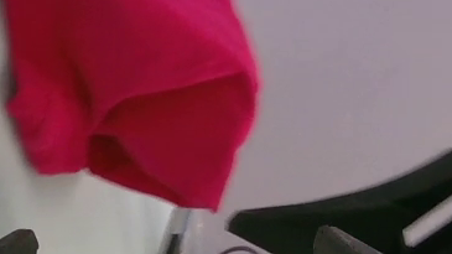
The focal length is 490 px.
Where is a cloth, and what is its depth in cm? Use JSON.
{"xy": [134, 68], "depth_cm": 25.6}
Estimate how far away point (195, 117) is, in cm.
28.5
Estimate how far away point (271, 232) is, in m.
0.266
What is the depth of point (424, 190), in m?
0.235
